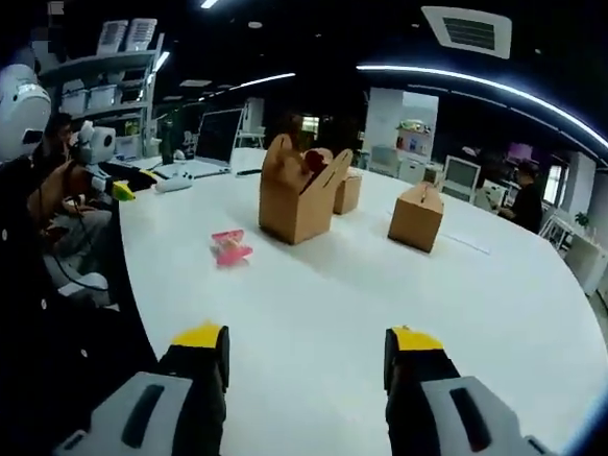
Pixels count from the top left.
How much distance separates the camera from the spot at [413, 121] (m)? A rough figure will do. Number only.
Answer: 3.30
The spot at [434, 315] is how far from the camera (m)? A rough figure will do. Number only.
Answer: 0.23
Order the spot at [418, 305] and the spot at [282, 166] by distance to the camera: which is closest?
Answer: spot at [418, 305]
